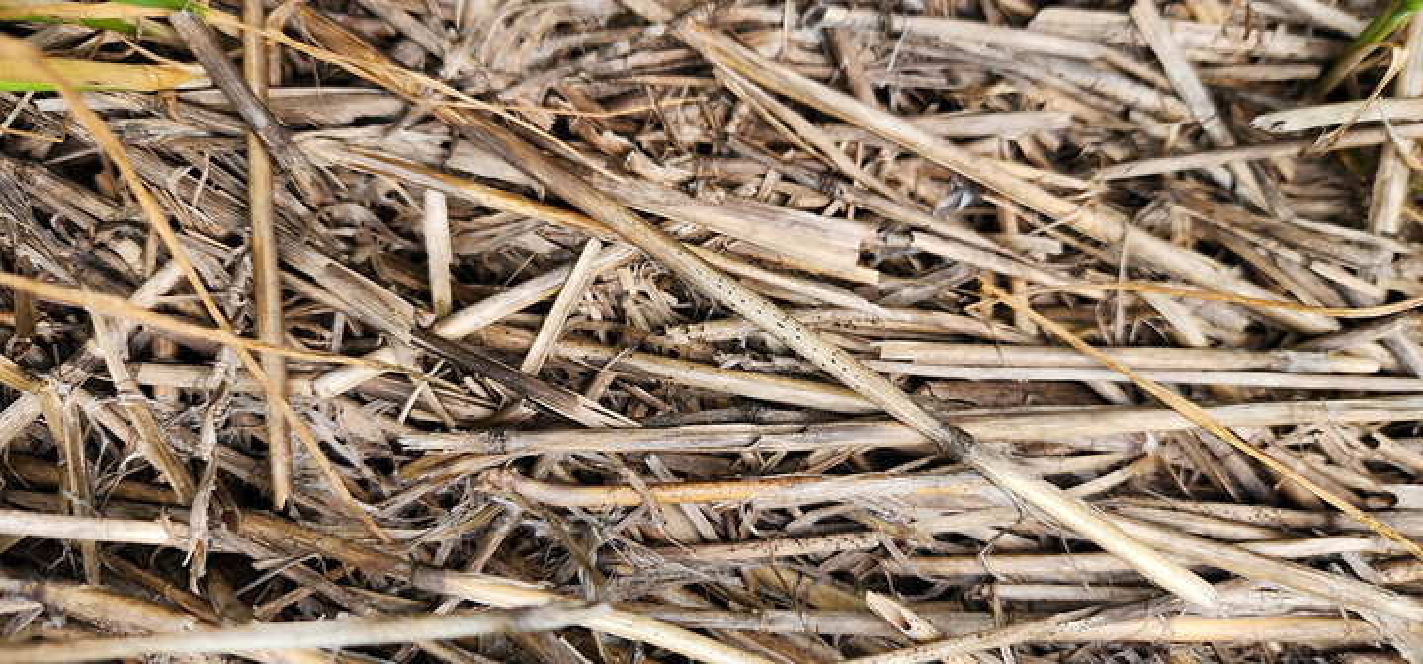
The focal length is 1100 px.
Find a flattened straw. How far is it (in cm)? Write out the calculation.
Location: (827, 356)
Edge pixels: (441, 107), (1212, 605)
Span in pixels = √((1212 − 441)² + (605 − 107)²) = 918 px
Physical span ≈ 16.0 cm
Depth = focal length × physical span ÷ span in pixels = 1100 × 16.0 ÷ 918 = 19.2 cm
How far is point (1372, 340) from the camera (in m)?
0.210
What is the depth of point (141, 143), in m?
0.182
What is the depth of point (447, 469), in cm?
18.9
